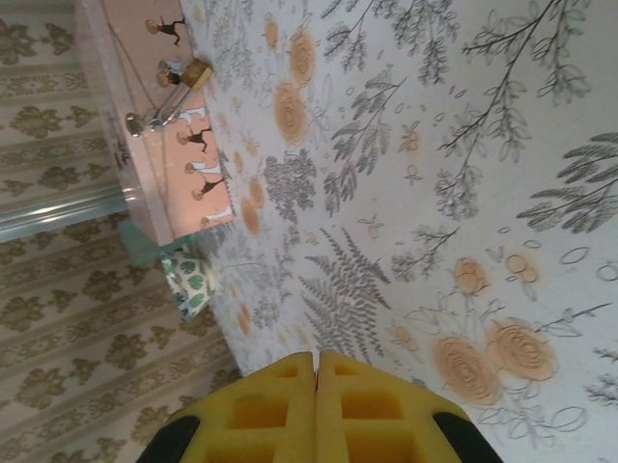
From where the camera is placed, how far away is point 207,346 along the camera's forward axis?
0.73m

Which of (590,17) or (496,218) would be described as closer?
(590,17)

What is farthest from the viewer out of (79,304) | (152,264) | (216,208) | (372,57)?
(152,264)

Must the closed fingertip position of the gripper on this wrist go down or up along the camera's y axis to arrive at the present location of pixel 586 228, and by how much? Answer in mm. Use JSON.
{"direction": "up", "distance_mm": 37}

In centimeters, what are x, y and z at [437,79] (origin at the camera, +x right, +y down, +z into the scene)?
(5.3, -6.4, 15.9)

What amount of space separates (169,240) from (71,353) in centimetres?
43.6

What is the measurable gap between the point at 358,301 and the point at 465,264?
4.03 inches

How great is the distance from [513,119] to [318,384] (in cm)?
12.0

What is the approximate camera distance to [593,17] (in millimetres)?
110

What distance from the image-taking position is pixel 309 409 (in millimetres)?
66

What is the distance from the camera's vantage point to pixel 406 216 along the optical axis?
0.20 metres

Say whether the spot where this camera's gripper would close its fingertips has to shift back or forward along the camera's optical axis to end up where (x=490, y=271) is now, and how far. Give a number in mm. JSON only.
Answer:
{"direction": "forward", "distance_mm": 73}

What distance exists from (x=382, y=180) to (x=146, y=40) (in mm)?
286

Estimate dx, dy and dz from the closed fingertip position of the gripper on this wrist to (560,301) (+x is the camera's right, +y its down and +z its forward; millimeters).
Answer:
(95, -8, 51)

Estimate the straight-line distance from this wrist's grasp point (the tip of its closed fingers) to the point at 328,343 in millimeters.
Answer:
241

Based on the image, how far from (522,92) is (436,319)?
12.2cm

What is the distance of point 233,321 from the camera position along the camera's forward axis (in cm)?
57.9

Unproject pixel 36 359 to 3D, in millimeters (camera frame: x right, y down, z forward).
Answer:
(-470, 219, 636)

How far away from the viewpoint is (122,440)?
0.61 m

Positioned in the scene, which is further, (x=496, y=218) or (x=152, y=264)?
(x=152, y=264)

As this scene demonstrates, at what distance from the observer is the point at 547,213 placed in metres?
0.14

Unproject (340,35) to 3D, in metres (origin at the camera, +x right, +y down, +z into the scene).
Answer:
(0.015, -0.104, 0.198)

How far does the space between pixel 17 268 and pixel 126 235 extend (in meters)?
0.30

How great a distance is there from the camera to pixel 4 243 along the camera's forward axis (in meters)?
0.72

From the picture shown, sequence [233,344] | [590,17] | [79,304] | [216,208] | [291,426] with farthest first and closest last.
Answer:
[79,304], [233,344], [216,208], [590,17], [291,426]

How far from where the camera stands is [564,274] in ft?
0.46

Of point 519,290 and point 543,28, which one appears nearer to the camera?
point 543,28
